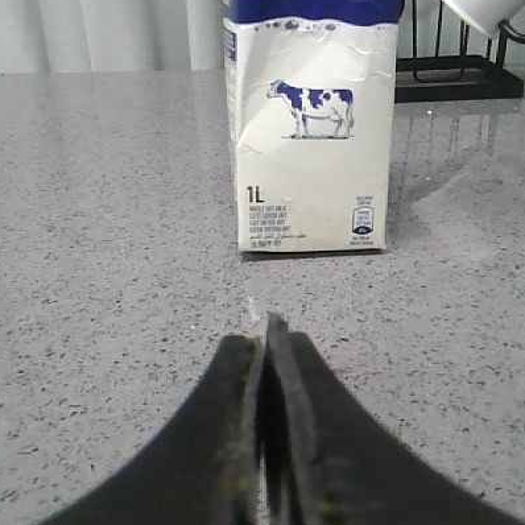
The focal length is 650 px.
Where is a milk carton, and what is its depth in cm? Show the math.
Position in the image: (314, 5)
Endpoints: (227, 96), (392, 96)
Apparent size = 392 - 227 = 165 px
True size ≈ 7.3 cm
Depth = focal length × true size / apparent size = 650 × 7.3 / 165 = 28.8 cm
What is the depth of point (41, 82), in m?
0.703
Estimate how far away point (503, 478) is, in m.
0.196
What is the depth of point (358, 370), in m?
0.243
